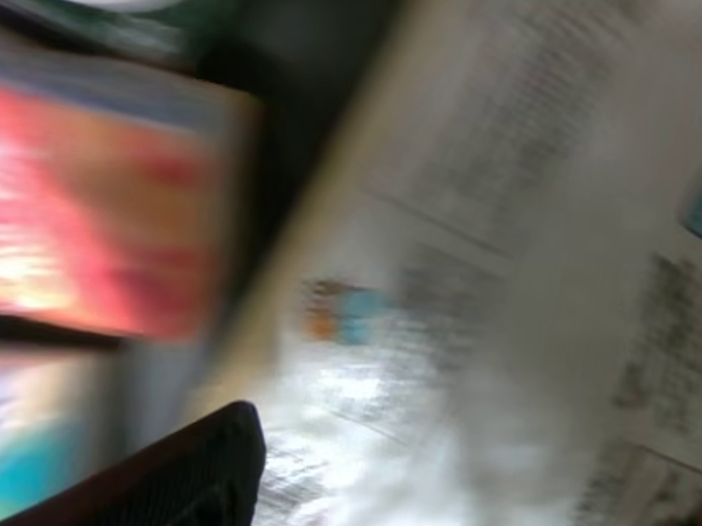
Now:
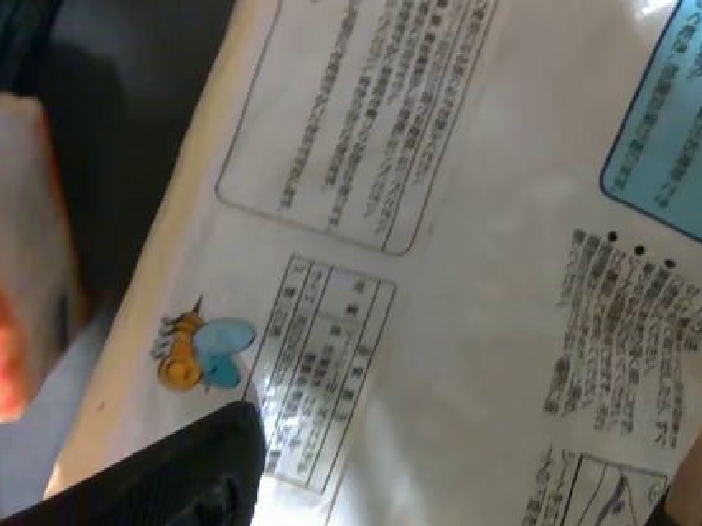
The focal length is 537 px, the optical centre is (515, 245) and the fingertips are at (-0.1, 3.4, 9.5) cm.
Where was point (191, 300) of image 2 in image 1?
[331, 269]
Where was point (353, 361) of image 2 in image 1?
[457, 340]
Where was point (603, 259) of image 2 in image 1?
[676, 283]
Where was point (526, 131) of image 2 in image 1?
[622, 168]
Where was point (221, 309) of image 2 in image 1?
[353, 279]
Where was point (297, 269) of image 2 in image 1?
[419, 259]
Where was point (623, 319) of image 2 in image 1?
[688, 337]
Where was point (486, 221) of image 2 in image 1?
[580, 238]
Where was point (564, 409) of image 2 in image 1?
[629, 406]
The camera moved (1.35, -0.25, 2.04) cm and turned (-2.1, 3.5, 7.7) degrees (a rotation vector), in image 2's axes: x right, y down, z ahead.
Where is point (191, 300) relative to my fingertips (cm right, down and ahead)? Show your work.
Same point in image 1: (331, 269)
Lens distortion: small
Corrected for the turn = (331, 269) rotated by (2.1, -3.5, -7.7) degrees = (298, 277)
Disparity in x = 298 − 191 = 107 px
Pixels from centre = 298 − 515 = -217 px
Depth = (focal length × move right − pixels from centre × move ahead) ÷ disparity = (537 × 1.35 − (-217) × 2.04) ÷ 107 = (724.95 − (-442.68)) ÷ 107 = 1167.63 ÷ 107 = 10.9 cm
Right of the camera = (x − centre x) × depth ÷ focal length = (191 − 515) × 10.9 ÷ 537 = -6.6 cm
Down from the camera = (y − centre y) × depth ÷ focal length = (300 − 245) × 10.9 ÷ 537 = 1.1 cm
Offset = (right, down, depth) − fingertips = (-6.6, 1.1, 10.9) − (-0.1, 3.4, 9.5) = (-6.5, -2.3, 1.4) cm
Is that point where the fingertips would close? no
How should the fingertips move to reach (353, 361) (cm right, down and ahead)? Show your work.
Same point in image 1: (457, 340)
Lens distortion: small
Corrected for the turn = (457, 340) rotated by (2.1, -3.5, -7.7) degrees = (436, 330)
Disparity in x = 436 − 353 = 83 px
Pixels from centre = 436 − 515 = -79 px
Depth = (focal length × move right − pixels from centre × move ahead) ÷ disparity = (537 × 1.35 − (-79) × 2.04) ÷ 83 = (724.95 − (-161.16)) ÷ 83 = 886.11 ÷ 83 = 10.7 cm
Right of the camera = (x − centre x) × depth ÷ focal length = (353 − 515) × 10.7 ÷ 537 = -3.2 cm
Down from the camera = (y − centre y) × depth ÷ focal length = (361 − 245) × 10.7 ÷ 537 = 2.3 cm
Offset = (right, down, depth) − fingertips = (-3.2, 2.3, 10.7) − (-0.1, 3.4, 9.5) = (-3.1, -1.1, 1.2) cm
Is that point where the fingertips would close? maybe
